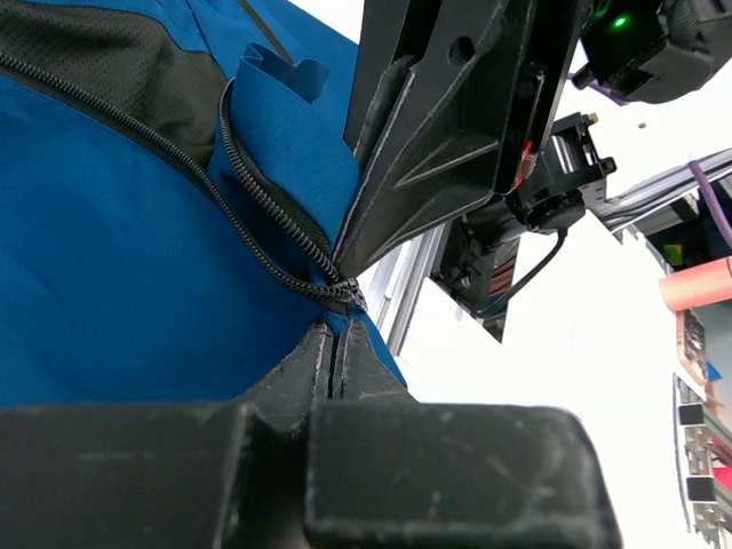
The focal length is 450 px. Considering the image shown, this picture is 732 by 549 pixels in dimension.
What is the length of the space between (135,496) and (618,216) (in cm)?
83.3

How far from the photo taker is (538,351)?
50.2cm

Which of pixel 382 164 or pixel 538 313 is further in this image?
pixel 538 313

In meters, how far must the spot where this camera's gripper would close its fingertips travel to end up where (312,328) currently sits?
0.018

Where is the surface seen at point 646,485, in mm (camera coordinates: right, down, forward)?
(353, 252, 541)

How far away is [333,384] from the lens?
0.091 metres

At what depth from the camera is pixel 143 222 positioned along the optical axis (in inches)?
7.73

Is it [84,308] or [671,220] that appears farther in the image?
[671,220]

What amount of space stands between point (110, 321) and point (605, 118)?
395mm

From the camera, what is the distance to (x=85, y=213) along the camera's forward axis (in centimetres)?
18.3

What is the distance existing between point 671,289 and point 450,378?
0.595 m

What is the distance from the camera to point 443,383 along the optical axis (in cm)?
39.2

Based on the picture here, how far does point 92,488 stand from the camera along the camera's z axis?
0.031 m

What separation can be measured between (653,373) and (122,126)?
0.745 m

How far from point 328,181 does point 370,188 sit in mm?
14

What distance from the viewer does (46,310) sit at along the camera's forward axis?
0.172 meters

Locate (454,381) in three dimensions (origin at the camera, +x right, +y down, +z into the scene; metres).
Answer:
(0.087, 0.092, 0.402)

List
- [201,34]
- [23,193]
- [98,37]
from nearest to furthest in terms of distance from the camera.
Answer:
1. [23,193]
2. [98,37]
3. [201,34]

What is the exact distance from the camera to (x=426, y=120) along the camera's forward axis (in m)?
0.137

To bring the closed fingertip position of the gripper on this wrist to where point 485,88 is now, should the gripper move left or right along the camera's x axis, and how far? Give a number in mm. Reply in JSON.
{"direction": "right", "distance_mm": 49}

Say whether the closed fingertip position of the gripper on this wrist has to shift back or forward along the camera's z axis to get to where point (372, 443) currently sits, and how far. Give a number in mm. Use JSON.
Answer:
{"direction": "back", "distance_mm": 117}

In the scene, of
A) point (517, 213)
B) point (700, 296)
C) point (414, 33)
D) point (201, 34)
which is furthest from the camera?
point (700, 296)

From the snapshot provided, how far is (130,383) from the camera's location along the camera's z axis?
0.609 feet

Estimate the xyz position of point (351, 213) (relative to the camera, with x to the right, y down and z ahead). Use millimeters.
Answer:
(-2, -21, 146)

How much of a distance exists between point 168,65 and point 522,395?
0.418 metres

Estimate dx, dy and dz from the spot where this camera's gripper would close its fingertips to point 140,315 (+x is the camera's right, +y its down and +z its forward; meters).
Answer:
(-0.087, -0.001, 0.040)
